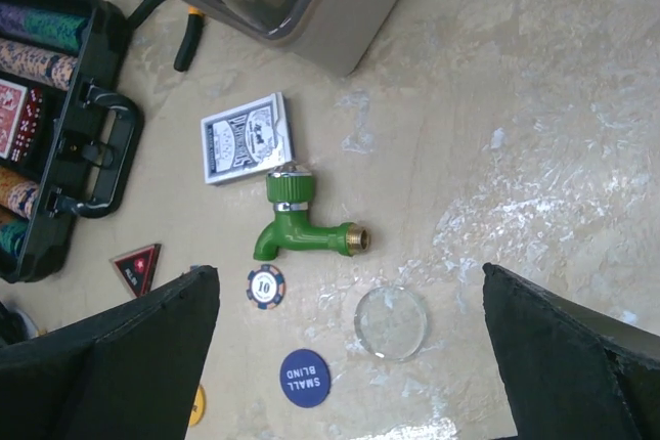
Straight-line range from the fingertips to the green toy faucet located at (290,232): 22.8 centimeters.
